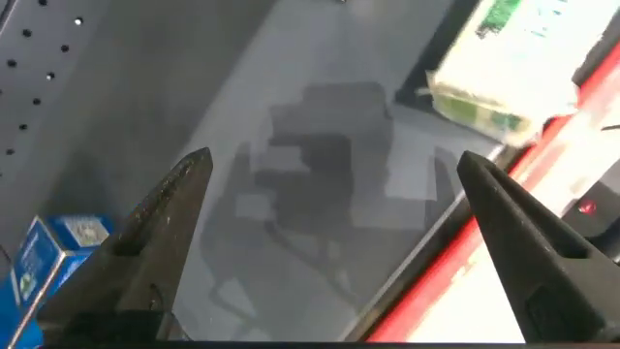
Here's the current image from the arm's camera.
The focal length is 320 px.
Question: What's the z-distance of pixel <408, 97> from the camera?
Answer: About 6.4 in from the camera.

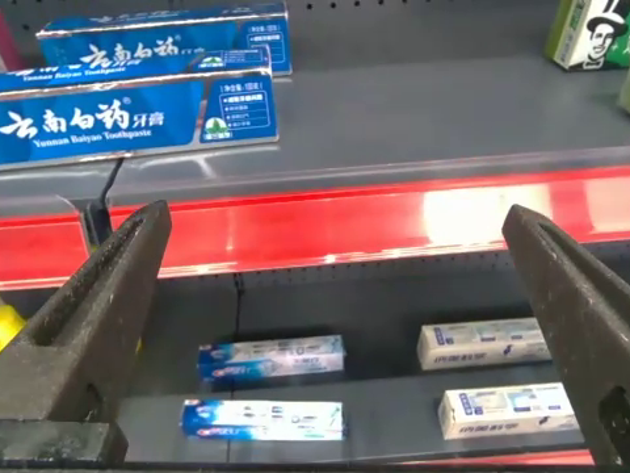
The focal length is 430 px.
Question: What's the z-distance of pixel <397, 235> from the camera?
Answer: About 9.3 in from the camera.

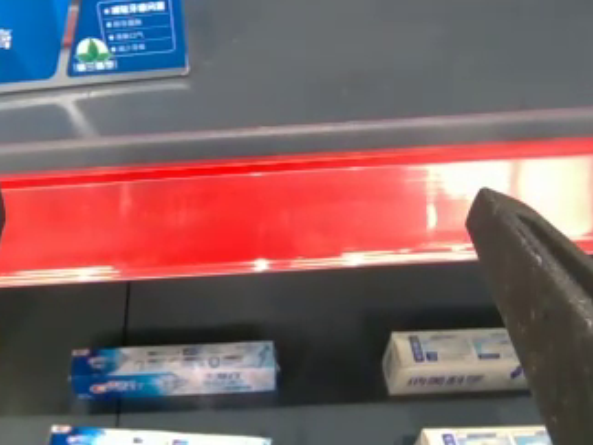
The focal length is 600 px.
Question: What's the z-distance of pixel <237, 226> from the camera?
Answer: About 8.2 in from the camera.

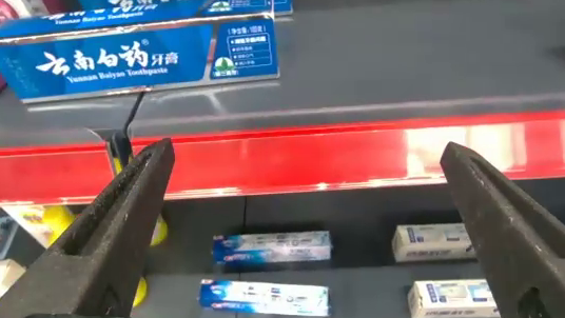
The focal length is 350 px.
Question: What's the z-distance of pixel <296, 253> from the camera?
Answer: About 23.6 in from the camera.

